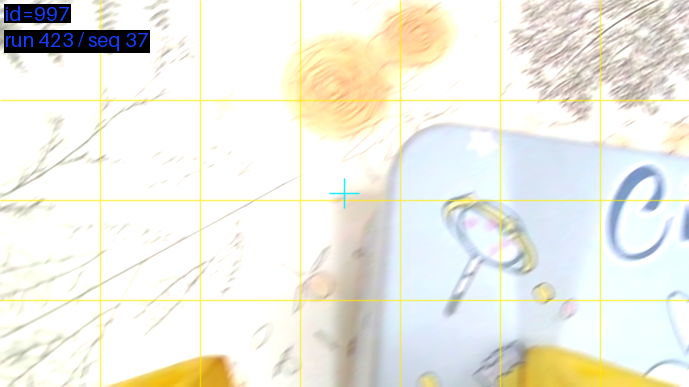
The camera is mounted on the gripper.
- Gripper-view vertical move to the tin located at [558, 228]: Up
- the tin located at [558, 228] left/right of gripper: Right
